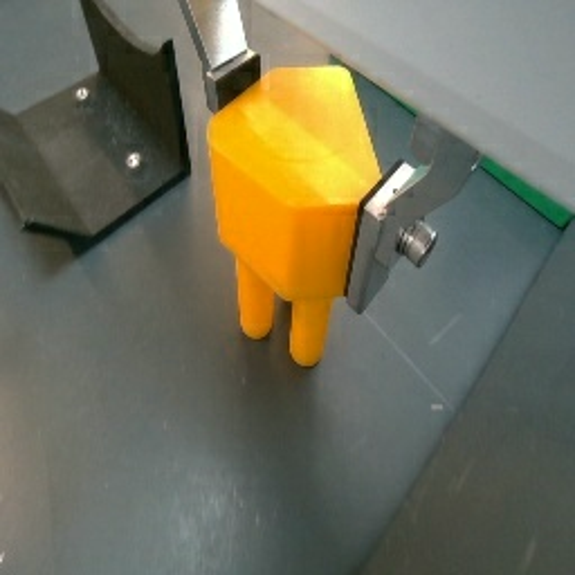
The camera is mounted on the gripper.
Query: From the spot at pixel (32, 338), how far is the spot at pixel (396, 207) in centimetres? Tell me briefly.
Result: 20.1 centimetres or so.
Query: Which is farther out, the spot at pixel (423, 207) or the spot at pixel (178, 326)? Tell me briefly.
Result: It's the spot at pixel (178, 326).
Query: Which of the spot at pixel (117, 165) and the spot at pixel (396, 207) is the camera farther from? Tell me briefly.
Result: The more distant is the spot at pixel (117, 165).
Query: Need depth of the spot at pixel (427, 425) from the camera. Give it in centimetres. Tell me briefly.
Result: The spot at pixel (427, 425) sits about 18.8 centimetres away.
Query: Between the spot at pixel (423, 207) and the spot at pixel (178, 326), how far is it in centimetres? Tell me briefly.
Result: Around 14.8 centimetres.
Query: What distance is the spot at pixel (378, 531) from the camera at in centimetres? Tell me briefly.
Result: The depth is 16.5 centimetres.
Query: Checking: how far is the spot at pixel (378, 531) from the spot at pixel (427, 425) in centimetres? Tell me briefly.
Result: approx 5.1 centimetres
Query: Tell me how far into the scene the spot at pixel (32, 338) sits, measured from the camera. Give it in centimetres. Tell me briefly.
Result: 19.6 centimetres.
